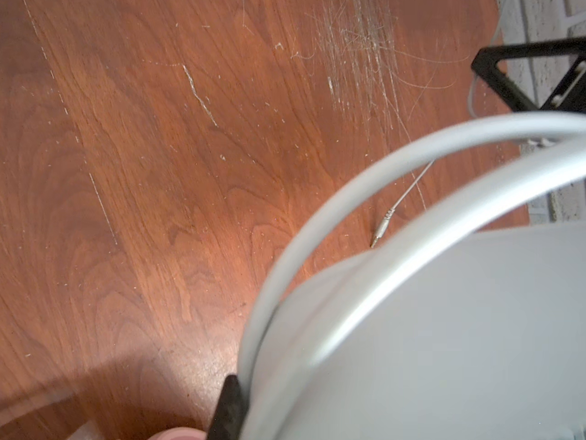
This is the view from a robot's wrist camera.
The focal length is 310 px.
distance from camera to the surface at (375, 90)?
363mm
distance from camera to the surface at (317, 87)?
318mm
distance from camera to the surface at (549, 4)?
501mm
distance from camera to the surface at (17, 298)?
185mm
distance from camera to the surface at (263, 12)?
280mm
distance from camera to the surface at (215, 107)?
258mm
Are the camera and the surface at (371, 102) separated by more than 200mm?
Yes
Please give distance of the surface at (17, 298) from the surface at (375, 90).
380mm
